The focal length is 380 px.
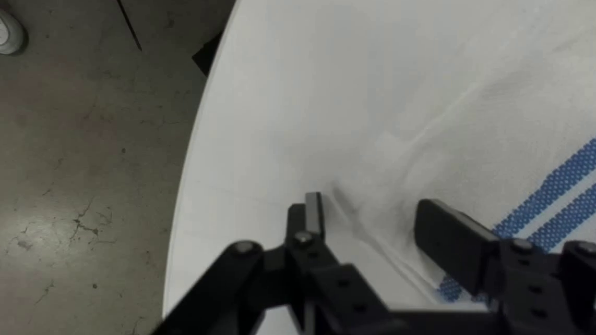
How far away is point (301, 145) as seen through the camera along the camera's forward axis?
0.556 feet

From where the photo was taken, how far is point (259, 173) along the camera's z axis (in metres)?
0.17

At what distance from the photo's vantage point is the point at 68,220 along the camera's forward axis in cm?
100.6

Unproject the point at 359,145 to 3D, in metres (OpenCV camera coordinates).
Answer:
(0.027, -0.010, 0.167)

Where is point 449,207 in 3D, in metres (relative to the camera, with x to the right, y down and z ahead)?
(0.060, 0.016, 0.151)

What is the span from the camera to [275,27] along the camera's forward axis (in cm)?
16.6

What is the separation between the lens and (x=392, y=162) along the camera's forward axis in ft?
0.54

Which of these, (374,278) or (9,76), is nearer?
(374,278)

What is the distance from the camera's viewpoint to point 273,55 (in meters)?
0.17

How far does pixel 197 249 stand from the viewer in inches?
7.02

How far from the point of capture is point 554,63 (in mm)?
156

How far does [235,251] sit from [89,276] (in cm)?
107.3

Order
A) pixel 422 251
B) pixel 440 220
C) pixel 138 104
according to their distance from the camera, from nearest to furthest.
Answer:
pixel 440 220
pixel 422 251
pixel 138 104

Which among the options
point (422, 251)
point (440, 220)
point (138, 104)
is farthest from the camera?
point (138, 104)

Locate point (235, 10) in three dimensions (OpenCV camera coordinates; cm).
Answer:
(-2.7, -6.8, 16.7)

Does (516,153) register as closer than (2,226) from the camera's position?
Yes

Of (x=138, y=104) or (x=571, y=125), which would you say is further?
(x=138, y=104)

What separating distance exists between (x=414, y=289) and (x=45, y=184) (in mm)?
1097

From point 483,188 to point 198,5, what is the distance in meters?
0.93

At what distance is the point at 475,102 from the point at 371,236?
7.2cm

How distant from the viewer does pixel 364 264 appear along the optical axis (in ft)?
0.56

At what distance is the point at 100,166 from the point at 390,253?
0.99m

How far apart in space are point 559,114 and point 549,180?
2.8 cm
